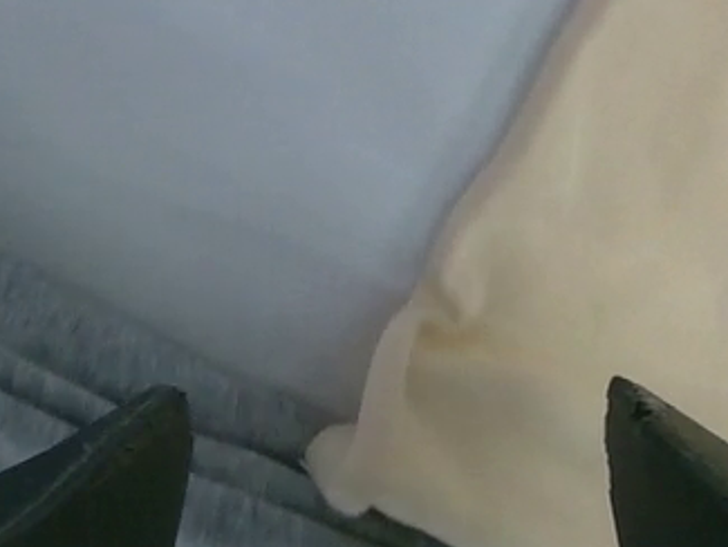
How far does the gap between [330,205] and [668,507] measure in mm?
92

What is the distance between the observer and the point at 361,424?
0.173 metres

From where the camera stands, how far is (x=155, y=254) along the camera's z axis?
0.608 feet

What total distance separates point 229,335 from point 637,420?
0.317ft

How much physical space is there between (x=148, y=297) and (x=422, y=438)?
66 millimetres

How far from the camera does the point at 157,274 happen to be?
0.187 metres

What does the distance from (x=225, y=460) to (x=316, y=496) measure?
0.066ft

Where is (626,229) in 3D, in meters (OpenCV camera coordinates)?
(0.052, -0.009, 0.173)

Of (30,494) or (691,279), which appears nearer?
(30,494)

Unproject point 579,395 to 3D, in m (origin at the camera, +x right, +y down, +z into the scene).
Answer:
(0.047, 0.027, 0.191)

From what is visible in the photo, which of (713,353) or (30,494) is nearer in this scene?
(30,494)

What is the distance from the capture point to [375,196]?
0.575 ft

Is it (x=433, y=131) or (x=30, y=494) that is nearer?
(x=30, y=494)

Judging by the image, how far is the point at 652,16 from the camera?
155mm

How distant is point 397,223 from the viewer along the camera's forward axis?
17.7 cm

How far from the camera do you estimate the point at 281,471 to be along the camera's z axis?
180 mm

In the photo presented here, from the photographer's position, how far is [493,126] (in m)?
0.167

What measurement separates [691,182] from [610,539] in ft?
0.291

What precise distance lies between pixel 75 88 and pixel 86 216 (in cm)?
2.7

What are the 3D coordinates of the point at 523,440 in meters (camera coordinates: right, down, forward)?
(0.036, 0.038, 0.197)

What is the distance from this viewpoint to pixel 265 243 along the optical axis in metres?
0.182

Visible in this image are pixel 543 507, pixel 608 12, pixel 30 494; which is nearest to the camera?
pixel 30 494

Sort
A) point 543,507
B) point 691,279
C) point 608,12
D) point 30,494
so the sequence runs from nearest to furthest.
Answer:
point 30,494 < point 608,12 < point 691,279 < point 543,507
